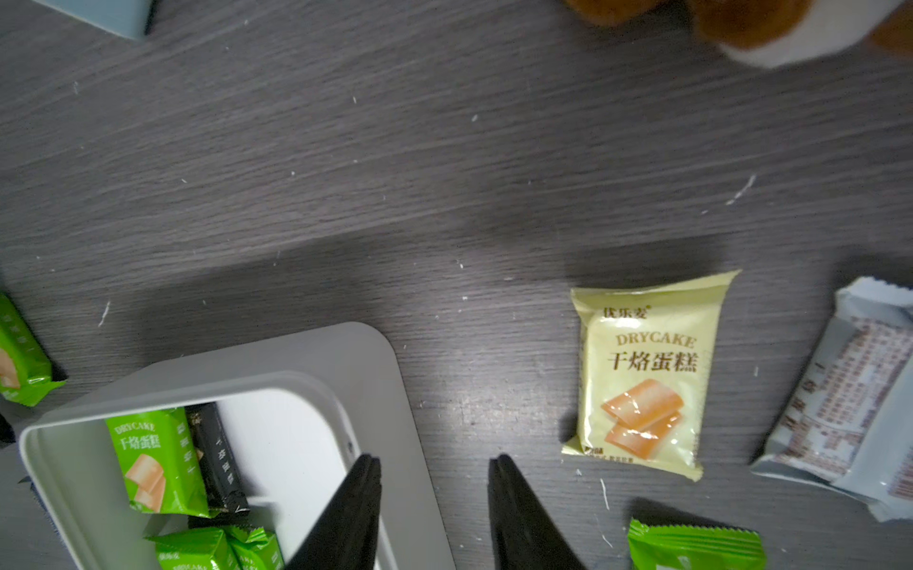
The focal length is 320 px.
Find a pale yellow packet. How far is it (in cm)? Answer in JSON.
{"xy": [647, 374], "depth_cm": 12.5}
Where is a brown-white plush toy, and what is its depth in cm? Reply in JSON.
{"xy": [740, 25], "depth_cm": 8.5}
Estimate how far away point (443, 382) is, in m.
0.163
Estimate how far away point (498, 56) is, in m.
0.125
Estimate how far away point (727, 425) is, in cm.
13.7
